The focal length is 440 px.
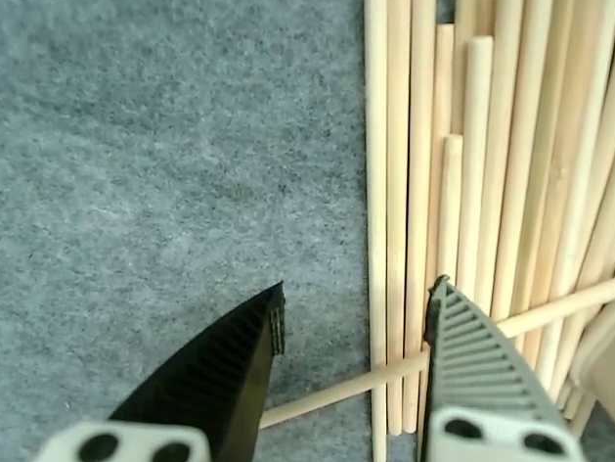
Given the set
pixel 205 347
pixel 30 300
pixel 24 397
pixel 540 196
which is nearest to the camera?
pixel 205 347

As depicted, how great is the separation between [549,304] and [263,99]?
0.352 ft

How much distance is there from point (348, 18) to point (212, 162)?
0.054m

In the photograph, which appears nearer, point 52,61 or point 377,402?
point 52,61

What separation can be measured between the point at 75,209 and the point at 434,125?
10.9 cm

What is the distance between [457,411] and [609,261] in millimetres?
89

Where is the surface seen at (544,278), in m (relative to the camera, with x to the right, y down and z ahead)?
(0.072, 0.014, 0.135)

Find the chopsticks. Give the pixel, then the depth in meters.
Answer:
[475, 192], 0.121 meters

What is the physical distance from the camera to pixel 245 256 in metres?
0.144

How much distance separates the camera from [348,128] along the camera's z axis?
0.403 ft

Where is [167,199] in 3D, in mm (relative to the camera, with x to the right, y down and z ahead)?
(-42, -10, 134)

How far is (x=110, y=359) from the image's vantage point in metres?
0.166

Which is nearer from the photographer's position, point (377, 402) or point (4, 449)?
point (377, 402)

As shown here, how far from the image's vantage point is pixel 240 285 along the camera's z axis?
0.488ft

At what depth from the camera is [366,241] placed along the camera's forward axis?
0.140 metres

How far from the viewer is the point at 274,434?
0.183 m

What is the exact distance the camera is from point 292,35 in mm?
112

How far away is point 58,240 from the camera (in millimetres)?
142
